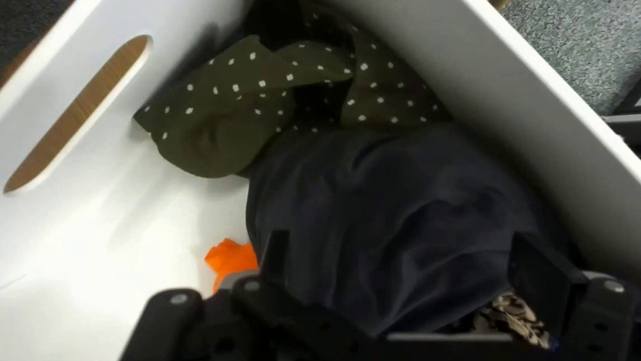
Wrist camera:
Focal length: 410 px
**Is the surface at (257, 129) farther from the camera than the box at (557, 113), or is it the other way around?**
surface at (257, 129)

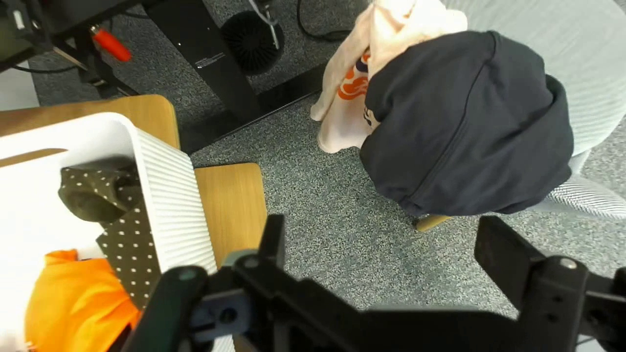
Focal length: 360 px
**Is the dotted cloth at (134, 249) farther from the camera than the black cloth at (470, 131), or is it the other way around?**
dotted cloth

